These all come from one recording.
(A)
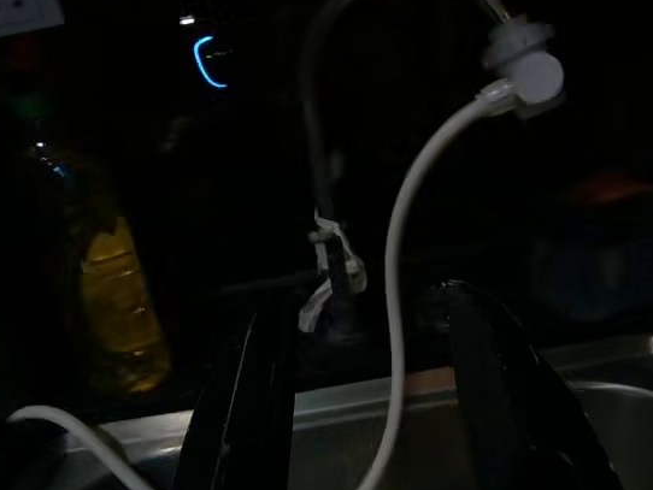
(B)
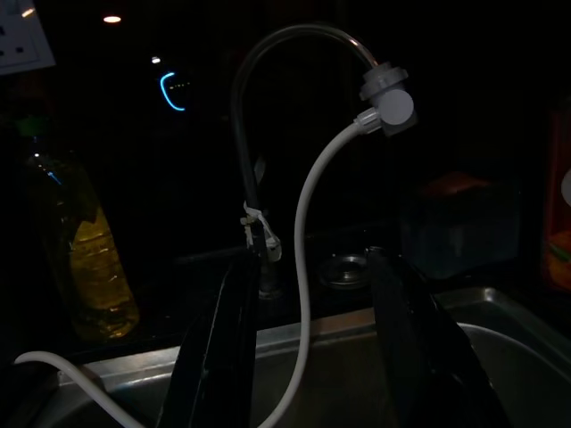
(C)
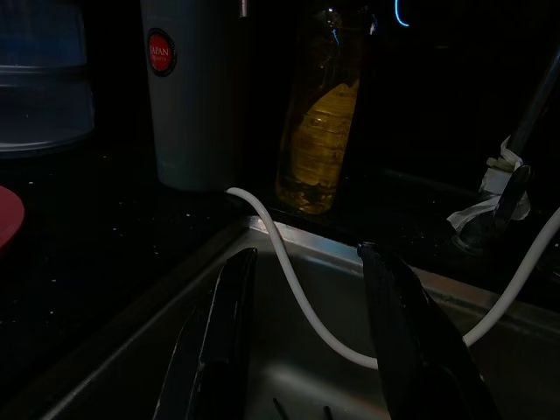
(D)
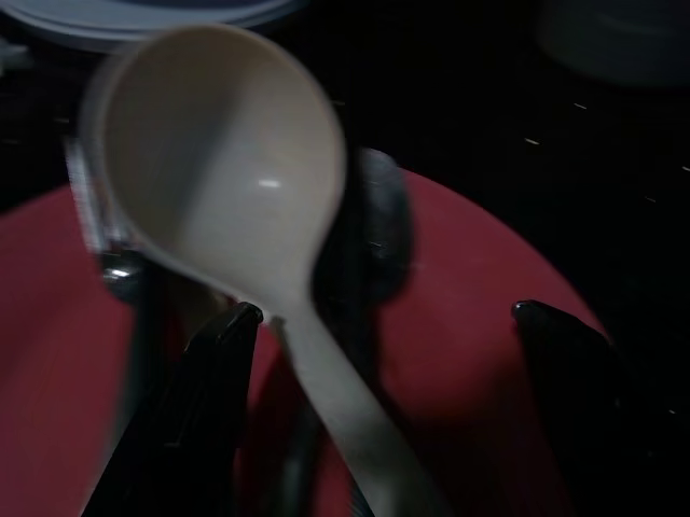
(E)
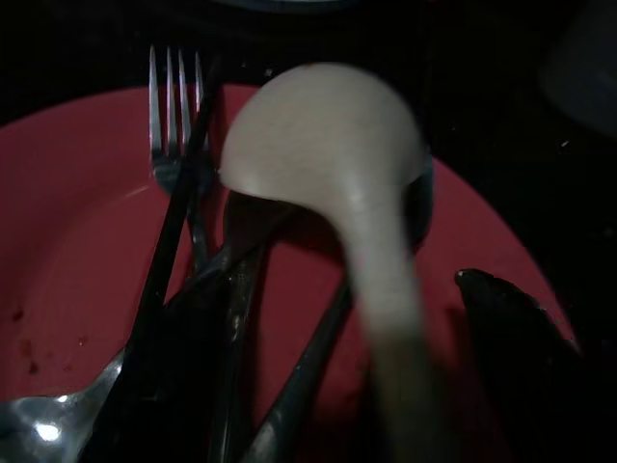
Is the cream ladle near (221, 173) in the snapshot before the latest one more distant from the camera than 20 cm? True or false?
False
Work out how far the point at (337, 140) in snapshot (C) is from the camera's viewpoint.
41.0 cm
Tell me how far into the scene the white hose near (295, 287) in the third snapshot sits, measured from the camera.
39.6 cm
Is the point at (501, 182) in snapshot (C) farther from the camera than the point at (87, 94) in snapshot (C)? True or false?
False
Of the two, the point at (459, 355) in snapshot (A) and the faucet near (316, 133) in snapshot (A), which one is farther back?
The faucet near (316, 133) in snapshot (A)
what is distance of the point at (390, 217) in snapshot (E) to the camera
9.3 cm
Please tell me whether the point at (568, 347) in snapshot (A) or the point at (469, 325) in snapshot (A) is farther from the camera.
The point at (568, 347) in snapshot (A)
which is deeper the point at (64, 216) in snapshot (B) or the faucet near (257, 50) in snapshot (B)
The point at (64, 216) in snapshot (B)
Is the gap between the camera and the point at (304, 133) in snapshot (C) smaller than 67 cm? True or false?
True
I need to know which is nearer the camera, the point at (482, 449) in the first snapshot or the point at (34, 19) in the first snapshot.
The point at (482, 449) in the first snapshot
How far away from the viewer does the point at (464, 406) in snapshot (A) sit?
8.7 cm
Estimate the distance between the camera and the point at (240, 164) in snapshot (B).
40.9 cm
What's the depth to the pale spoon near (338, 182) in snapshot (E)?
9.4 cm
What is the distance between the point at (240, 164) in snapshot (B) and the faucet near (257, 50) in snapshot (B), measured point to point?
12.2 cm
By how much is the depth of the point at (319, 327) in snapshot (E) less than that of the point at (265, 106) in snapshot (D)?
3.7 cm
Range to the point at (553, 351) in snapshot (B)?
34.4 cm
